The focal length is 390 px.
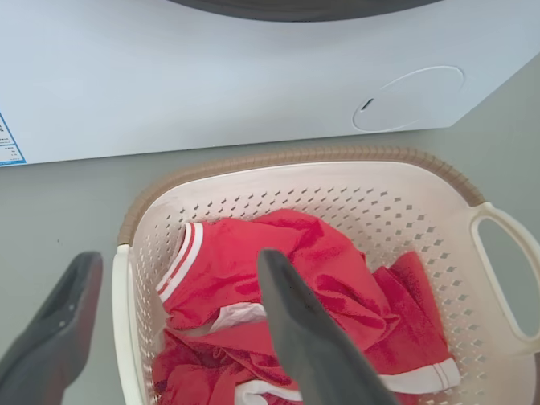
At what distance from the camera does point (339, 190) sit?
39.2 cm

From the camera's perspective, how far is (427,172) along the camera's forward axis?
0.38 m

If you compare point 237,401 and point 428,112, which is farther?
point 428,112

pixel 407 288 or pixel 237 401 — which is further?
pixel 407 288

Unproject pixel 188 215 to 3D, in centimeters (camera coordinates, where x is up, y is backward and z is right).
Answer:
(-1.2, -37.7, -7.8)

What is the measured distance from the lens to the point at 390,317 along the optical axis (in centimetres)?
40.1

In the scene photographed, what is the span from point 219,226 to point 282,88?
15.8 cm

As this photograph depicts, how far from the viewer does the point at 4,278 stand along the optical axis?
0.38 meters

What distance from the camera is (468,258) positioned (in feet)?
1.27

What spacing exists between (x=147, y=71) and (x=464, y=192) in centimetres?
29.4

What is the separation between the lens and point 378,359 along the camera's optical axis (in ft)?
1.26

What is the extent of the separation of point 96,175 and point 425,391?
0.41 meters

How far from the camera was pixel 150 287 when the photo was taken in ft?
1.13

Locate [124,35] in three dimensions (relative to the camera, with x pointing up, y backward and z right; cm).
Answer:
(13.6, -31.5, -11.7)

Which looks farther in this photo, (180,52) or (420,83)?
(420,83)

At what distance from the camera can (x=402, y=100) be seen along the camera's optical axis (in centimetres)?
50.2

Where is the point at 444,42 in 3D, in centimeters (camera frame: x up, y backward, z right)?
(14.9, -42.0, 16.0)

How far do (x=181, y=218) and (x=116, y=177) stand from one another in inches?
5.98

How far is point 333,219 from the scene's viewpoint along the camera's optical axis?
0.42m

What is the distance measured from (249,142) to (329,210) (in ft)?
0.51

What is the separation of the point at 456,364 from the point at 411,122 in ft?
0.99
